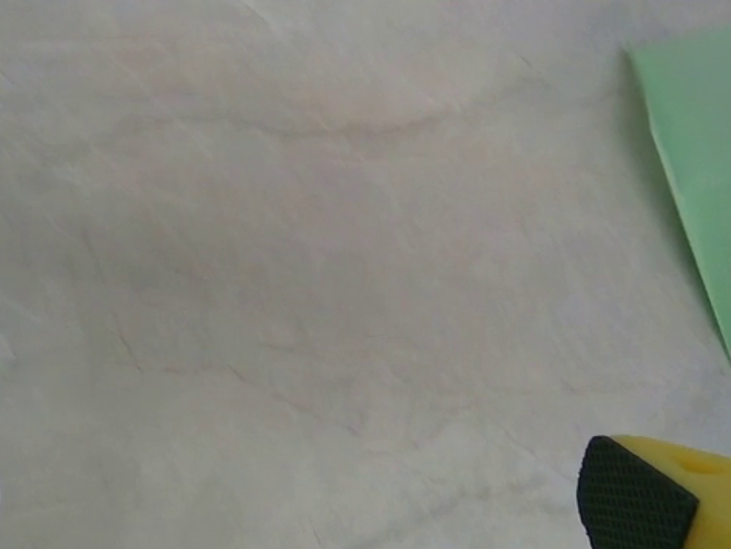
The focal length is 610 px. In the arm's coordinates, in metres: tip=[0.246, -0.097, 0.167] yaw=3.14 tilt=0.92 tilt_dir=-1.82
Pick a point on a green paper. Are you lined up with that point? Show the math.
Green paper: at (707, 82)
Where the gripper would land if lowered vertically: (163, 497)
Offset right in the image ≈ 0.333 m
Offset up in the image ≈ 0.247 m
Image right, in the arm's axes = (cos(yaw), sin(yaw)) = (cos(3.14), sin(3.14)) = (-1.000, 0.002)
Image up, in the arm's axes = (-sin(yaw), cos(yaw)) = (-0.002, -1.000)
Move = offset right × image right + offset up × image up = 0.333 × (-1.000, 0.002) + 0.247 × (-0.002, -1.000) = (-0.333, -0.246) m
New position = tip + move = (0.246, -0.097) + (-0.333, -0.246) = (-0.087, -0.343) m
Distance to move = √((-0.333)² + (-0.246)²) = 0.414 m
Lined up (within 0.02 m)? 0.414 ≥ 0.02, so no
